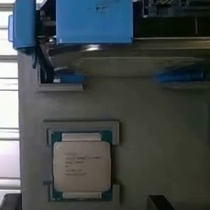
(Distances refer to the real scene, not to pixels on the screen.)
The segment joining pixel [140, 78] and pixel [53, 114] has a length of 3in.
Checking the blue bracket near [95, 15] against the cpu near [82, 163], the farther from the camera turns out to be the cpu.
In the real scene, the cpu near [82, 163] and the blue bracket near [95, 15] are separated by 6in, point to point.
